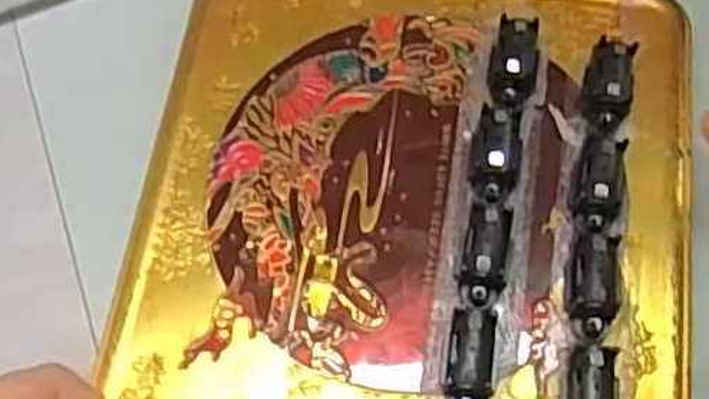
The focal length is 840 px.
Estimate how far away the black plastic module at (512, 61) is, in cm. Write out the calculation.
Opposite edges: (520, 17), (507, 108)
Actual span ≈ 3.4 cm
Span in the image = √((520 − 507)² + (108 − 17)²) = 92 px
Distance = focal length × actual span ÷ span in the image = 840 × 3.4 ÷ 92 = 31.0 cm
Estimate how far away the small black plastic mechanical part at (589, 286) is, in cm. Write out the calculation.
Opposite edges: (590, 232), (589, 339)
Actual span ≈ 3.5 cm
Span in the image = √((590 − 589)² + (339 − 232)²) = 107 px
Distance = focal length × actual span ÷ span in the image = 840 × 3.5 ÷ 107 = 27.5 cm
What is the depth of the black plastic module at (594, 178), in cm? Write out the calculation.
Opposite edges: (601, 138), (594, 230)
Actual span ≈ 3.2 cm
Span in the image = √((601 − 594)² + (230 − 138)²) = 92 px
Distance = focal length × actual span ÷ span in the image = 840 × 3.2 ÷ 92 = 29.2 cm
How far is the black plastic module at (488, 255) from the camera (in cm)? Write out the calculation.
Opposite edges: (495, 206), (477, 307)
Actual span ≈ 3.4 cm
Span in the image = √((495 − 477)² + (307 − 206)²) = 103 px
Distance = focal length × actual span ÷ span in the image = 840 × 3.4 ÷ 103 = 27.7 cm
